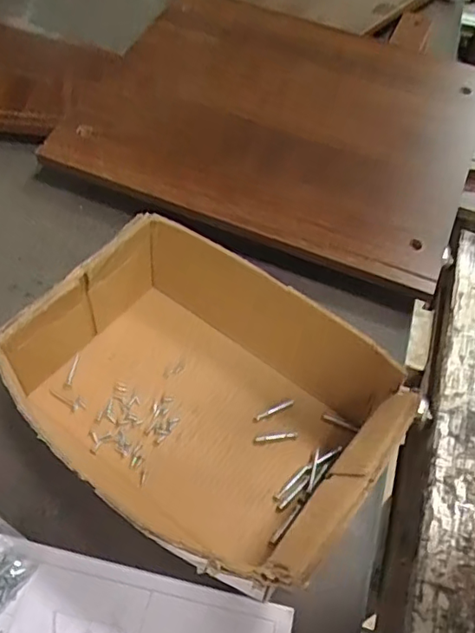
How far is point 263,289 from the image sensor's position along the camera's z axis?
17.77 inches

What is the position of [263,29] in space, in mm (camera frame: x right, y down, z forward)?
(31, -349, 693)

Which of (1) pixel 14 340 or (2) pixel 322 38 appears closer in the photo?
(1) pixel 14 340

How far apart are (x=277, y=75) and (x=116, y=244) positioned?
34.4 cm

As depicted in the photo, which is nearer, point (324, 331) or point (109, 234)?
point (324, 331)

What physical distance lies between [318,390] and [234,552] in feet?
0.480

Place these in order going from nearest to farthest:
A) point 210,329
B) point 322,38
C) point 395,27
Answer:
point 210,329, point 322,38, point 395,27

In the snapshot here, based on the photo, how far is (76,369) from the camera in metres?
0.477

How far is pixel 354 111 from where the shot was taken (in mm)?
651

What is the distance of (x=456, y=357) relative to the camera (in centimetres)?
53.6

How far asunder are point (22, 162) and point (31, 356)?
1.035ft

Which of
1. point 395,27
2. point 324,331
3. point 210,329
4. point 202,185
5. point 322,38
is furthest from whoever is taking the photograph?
point 395,27

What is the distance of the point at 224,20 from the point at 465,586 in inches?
26.10

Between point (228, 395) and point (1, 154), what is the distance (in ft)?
1.316

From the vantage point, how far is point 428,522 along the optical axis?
0.436 meters

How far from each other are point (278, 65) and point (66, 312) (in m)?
0.420

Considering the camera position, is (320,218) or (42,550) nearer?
(42,550)

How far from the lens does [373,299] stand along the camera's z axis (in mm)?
562

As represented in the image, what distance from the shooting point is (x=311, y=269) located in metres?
0.563

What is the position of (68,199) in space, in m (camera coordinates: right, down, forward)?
(-0.182, -0.126, 0.613)

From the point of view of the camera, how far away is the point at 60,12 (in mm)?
907

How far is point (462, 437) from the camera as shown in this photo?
0.484 m

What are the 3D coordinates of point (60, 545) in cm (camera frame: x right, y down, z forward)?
(-12.4, 16.1, 40.2)
